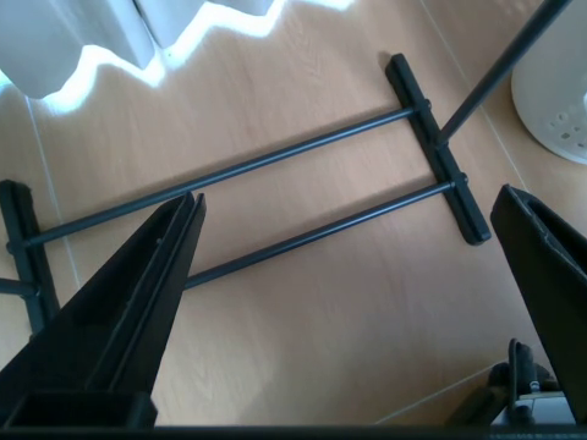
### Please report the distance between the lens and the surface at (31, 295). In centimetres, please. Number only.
67.2

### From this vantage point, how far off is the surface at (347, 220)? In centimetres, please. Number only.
71.5

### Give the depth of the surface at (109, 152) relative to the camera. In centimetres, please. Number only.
76.5

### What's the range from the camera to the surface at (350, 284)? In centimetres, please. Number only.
70.6

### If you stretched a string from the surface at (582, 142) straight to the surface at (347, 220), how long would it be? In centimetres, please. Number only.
44.2

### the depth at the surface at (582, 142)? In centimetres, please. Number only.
67.9

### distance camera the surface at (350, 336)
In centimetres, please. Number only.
68.4

